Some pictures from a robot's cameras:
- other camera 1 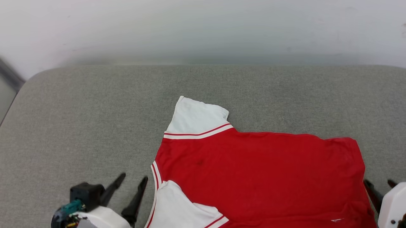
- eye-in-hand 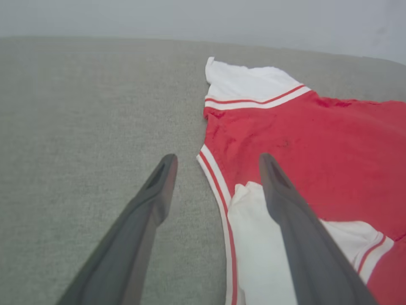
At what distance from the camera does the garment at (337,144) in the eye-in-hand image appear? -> around 24.7 cm
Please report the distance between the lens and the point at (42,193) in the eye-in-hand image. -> around 18.7 cm
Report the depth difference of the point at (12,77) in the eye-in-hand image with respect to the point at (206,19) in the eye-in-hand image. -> around -27.4 cm
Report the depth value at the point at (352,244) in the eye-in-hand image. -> around 17.2 cm
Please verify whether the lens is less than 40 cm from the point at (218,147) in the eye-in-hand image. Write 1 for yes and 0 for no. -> 1
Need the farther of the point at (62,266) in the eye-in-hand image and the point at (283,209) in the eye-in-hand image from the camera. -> the point at (62,266) in the eye-in-hand image
